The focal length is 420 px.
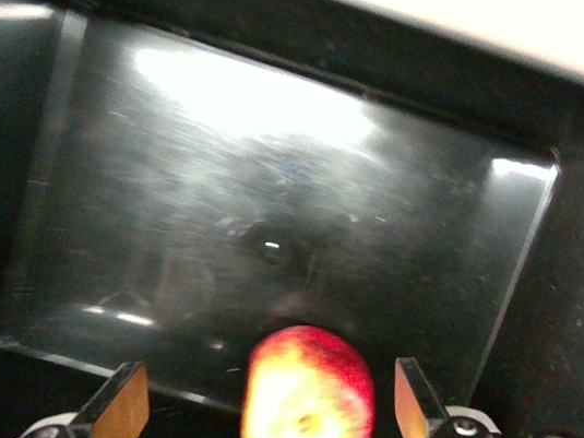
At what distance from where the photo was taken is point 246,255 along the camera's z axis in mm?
265

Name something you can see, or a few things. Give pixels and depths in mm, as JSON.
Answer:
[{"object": "apple", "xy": [308, 395], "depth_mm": 209}]

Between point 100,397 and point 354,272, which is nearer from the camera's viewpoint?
point 100,397

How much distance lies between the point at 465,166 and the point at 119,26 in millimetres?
223

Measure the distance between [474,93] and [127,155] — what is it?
0.649 feet

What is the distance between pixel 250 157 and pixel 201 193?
3.7 cm

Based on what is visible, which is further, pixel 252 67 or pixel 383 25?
pixel 252 67

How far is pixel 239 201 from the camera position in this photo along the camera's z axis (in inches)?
10.19

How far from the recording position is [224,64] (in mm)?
246

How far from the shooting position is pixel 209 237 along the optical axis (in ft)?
0.863

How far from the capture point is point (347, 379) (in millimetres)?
215

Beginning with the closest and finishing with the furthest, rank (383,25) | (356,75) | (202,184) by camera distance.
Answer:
(383,25) < (356,75) < (202,184)

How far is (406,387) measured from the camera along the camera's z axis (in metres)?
0.132

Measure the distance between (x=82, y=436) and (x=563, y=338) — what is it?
221mm

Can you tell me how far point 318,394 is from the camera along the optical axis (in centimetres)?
20.9

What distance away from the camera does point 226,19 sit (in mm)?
208

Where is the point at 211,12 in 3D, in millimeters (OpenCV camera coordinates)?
(-40, -102, 206)

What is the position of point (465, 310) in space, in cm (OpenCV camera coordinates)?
(11.0, 5.8, 26.6)
